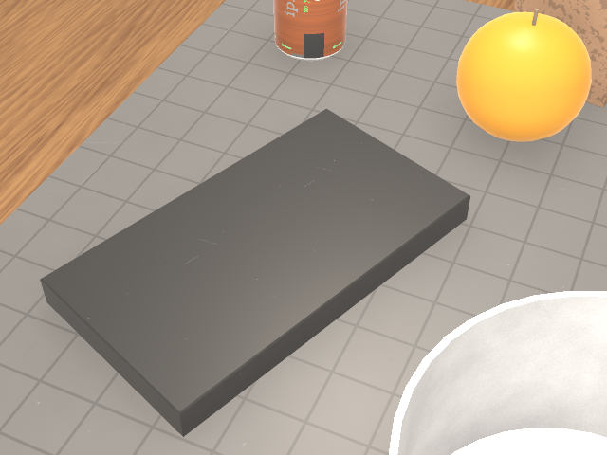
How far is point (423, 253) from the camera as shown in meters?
0.512

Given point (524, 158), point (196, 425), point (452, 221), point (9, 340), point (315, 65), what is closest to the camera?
point (196, 425)

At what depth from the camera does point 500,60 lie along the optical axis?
0.536 m

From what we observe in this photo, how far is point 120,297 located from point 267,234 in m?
0.088

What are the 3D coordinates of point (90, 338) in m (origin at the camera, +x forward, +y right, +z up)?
(0.457, -0.109, -0.057)

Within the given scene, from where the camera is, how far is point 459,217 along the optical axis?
1.714 ft

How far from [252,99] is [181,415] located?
0.272m

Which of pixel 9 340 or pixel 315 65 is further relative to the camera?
pixel 315 65

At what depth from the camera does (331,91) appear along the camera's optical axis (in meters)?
0.625

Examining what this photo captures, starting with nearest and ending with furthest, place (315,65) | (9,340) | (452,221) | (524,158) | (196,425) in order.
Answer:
1. (196,425)
2. (9,340)
3. (452,221)
4. (524,158)
5. (315,65)

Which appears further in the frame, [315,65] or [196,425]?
[315,65]

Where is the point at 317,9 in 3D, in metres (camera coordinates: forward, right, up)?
(0.619, 0.010, 0.151)

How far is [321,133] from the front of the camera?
1.834 feet

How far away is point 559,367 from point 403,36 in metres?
0.352

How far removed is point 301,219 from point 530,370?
0.164 metres

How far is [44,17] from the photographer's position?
7.203 ft

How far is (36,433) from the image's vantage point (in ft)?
1.398

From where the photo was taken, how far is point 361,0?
714 millimetres

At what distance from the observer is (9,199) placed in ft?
5.645

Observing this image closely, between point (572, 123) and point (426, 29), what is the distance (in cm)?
14.5

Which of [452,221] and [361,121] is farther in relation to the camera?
[361,121]

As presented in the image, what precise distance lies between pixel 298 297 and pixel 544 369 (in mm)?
131

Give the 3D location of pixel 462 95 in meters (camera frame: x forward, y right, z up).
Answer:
(0.565, 0.100, 0.084)
